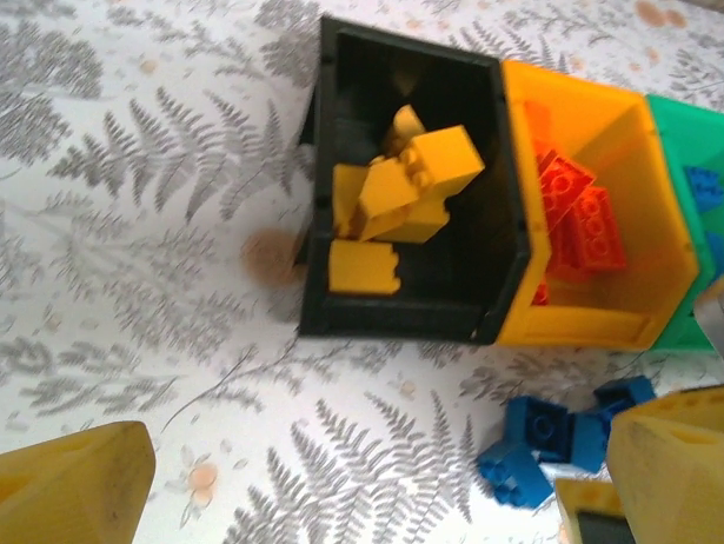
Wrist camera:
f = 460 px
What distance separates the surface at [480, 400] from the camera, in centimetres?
29.4 centimetres.

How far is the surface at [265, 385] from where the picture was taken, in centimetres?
26.2 centimetres.

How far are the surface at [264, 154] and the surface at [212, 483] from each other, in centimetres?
20.4 centimetres.

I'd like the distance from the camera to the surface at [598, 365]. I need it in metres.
0.329 metres.

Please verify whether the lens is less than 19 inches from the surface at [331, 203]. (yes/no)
Yes.

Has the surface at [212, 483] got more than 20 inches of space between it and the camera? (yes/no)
No.

